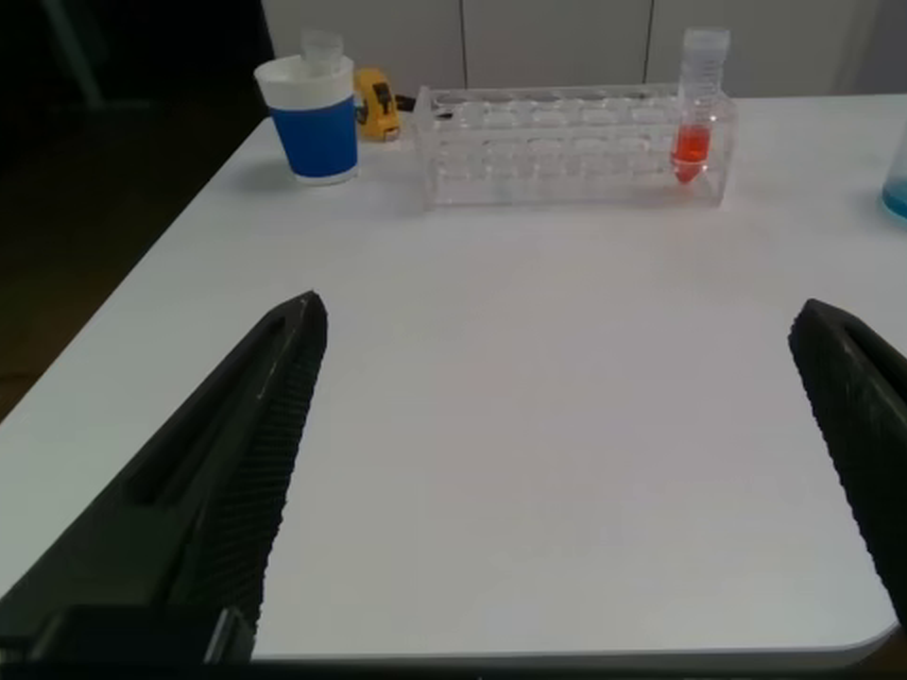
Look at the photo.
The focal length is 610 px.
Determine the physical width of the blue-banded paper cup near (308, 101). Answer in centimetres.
about 6.3 cm
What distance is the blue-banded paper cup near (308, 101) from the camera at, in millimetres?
about 476 mm
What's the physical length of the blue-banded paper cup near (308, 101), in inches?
about 3.8 in
